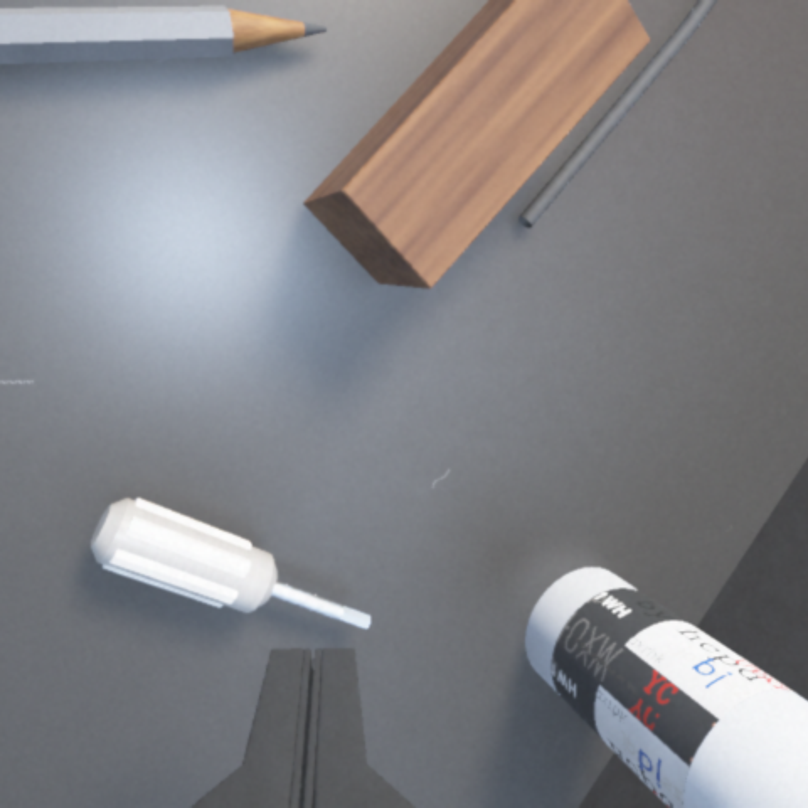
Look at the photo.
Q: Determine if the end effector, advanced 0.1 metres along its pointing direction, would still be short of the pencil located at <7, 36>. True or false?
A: false
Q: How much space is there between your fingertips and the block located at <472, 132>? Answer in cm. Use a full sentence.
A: Measured from the fingertips, the block located at <472, 132> is 12 centimetres away.
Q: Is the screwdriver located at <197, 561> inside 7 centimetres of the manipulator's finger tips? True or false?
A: true
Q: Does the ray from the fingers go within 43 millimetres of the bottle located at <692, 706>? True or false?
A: false
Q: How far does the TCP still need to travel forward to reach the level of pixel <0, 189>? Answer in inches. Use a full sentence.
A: The forward offset of pixel <0, 189> from the gripper's fingertips along the gripper's pointing direction is 3 inches.
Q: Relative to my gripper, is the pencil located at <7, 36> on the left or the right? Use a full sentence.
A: Measured against the claw, the pencil located at <7, 36> lies left.
